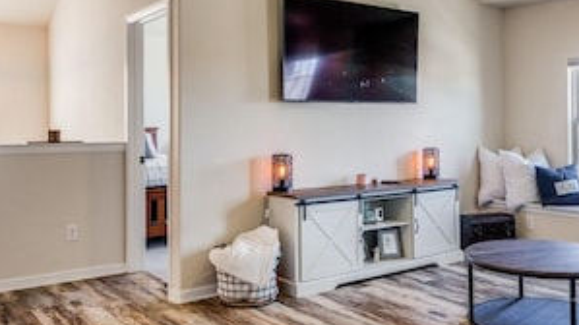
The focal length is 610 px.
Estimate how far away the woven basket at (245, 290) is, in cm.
408.6
